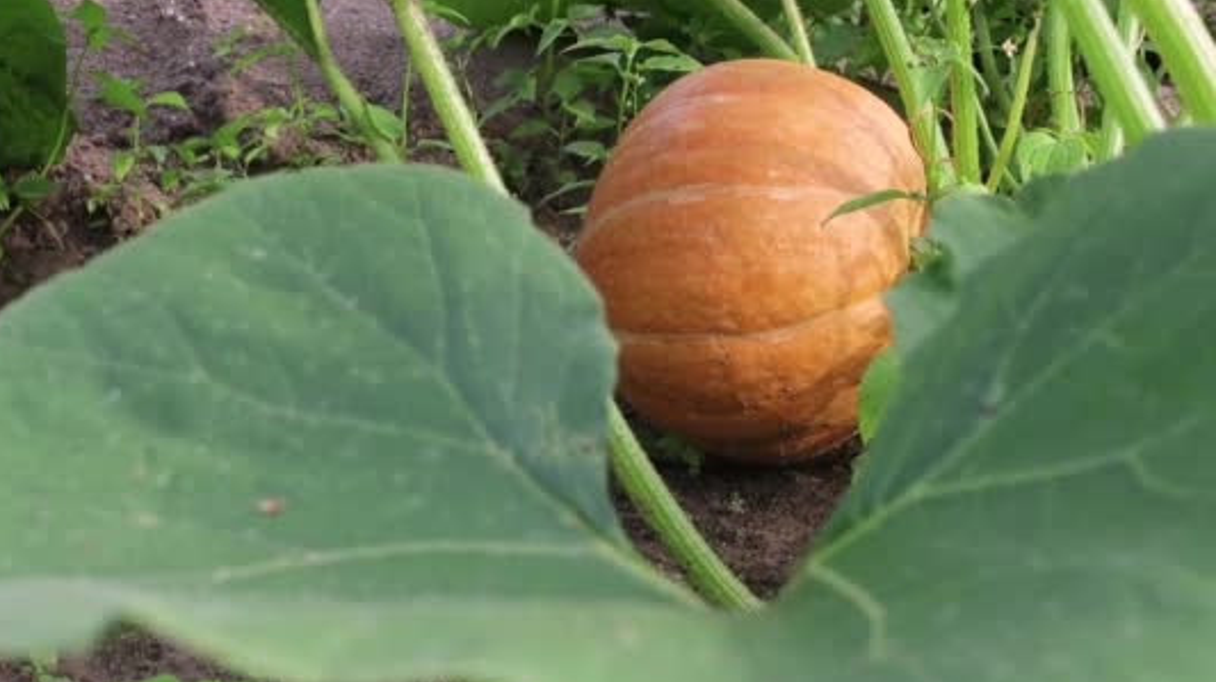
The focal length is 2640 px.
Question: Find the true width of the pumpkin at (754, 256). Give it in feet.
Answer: Close to 0.8 feet.

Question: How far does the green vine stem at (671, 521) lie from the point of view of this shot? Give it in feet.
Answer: 4.6 feet from the camera.

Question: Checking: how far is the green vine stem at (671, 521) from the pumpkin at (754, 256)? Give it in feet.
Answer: About 1.1 feet apart.

